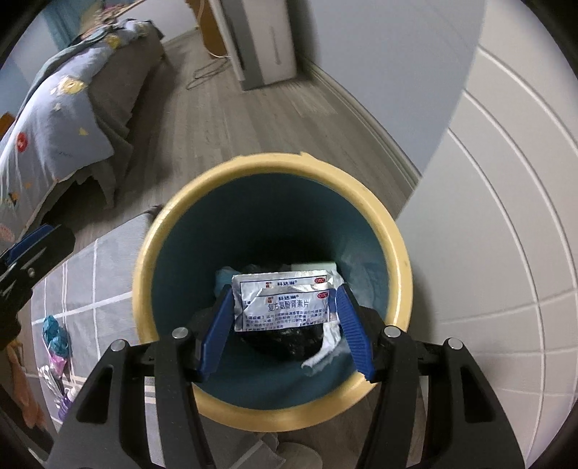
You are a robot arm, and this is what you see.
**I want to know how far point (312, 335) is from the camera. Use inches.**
12.0 in.

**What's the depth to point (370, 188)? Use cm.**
49.4 cm.

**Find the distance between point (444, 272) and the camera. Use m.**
0.213 m.

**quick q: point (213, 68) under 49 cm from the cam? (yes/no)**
No.

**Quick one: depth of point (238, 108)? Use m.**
0.695 m.

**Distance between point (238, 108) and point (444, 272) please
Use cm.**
78.6 cm.

